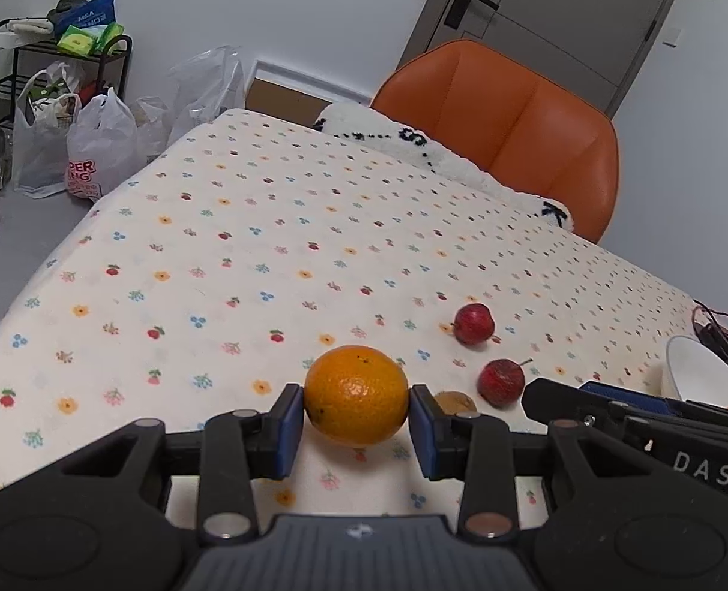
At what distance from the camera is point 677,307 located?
492 mm

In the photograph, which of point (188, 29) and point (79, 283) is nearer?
point (79, 283)

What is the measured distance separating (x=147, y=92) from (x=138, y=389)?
174.3 cm

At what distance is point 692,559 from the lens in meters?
0.042

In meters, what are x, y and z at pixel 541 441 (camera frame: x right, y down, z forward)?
(0.044, 0.036, 0.101)

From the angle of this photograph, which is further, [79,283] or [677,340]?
[677,340]

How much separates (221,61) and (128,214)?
50.08 inches

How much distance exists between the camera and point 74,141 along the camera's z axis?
1070 millimetres

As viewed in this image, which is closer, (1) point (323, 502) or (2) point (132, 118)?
(1) point (323, 502)

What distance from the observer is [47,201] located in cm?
121.6

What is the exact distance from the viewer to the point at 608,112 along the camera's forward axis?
1524 mm

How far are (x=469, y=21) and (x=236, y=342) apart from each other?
158.7 cm

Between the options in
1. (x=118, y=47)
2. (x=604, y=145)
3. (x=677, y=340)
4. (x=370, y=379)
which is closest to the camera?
(x=370, y=379)

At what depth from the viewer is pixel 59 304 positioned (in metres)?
0.166

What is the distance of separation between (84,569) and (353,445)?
0.110 meters

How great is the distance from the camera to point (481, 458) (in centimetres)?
8.4

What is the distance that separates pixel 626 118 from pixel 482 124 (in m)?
1.125

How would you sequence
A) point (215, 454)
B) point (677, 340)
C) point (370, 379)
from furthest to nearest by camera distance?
point (677, 340)
point (370, 379)
point (215, 454)

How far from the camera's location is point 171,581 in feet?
0.150

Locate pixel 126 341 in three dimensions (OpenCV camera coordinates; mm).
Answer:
(-100, 20, 169)

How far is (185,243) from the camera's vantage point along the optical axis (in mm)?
232

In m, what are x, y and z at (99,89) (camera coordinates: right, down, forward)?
(-0.940, -0.735, 1.265)

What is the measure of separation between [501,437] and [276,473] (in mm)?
55
